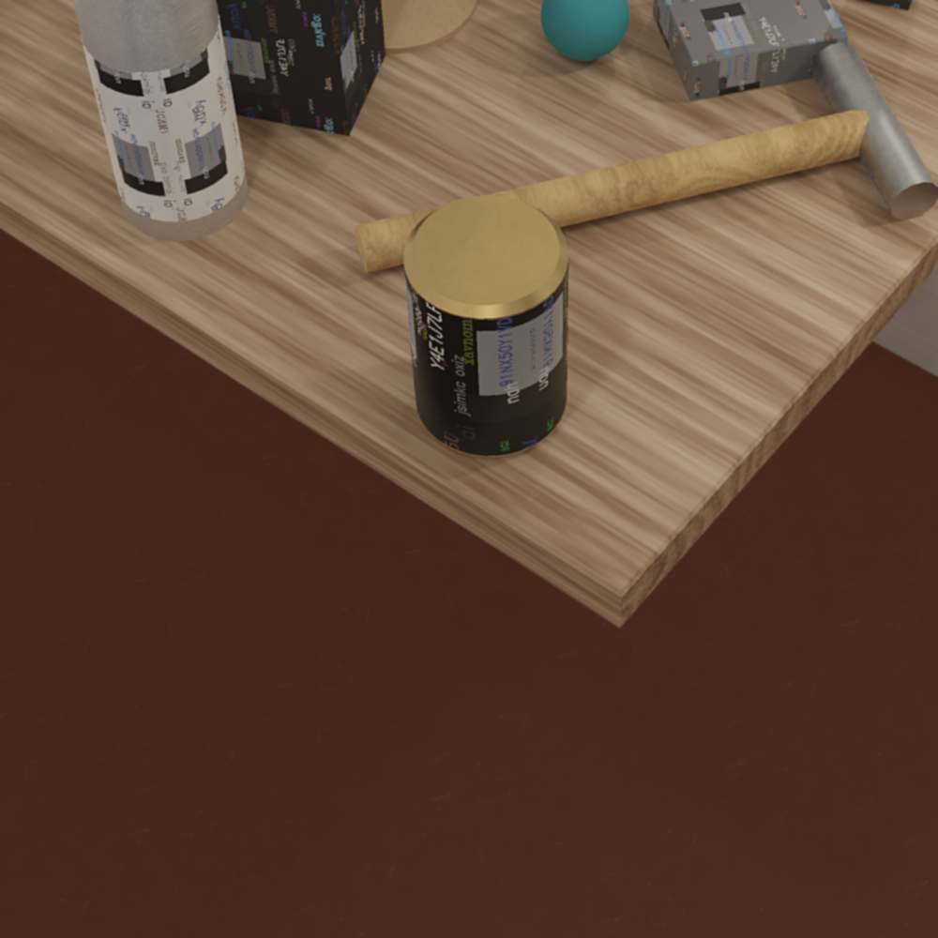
### The hammer located at (724, 164) is it farther from camera than the spot at pixel (432, 670)?
no

### what depth is the can located at (488, 324) at
Use m.
I'd say 0.889m.

### Compute the depth of the spot at pixel (431, 22) in camera coordinates. Use m.
The camera is 1.151m from the spot at pixel (431, 22).

### Based on this photo, what's the distance between the can located at (488, 324) and the hammer located at (724, 164)? Use m.
About 0.226m apart.

